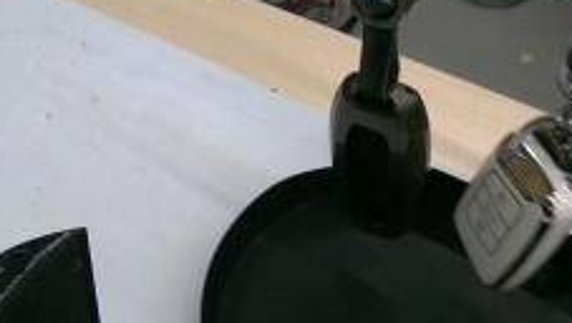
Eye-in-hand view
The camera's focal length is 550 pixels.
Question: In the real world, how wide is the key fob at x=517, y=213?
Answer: 3.7 centimeters

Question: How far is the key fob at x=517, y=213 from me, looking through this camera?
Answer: 18.0 centimeters

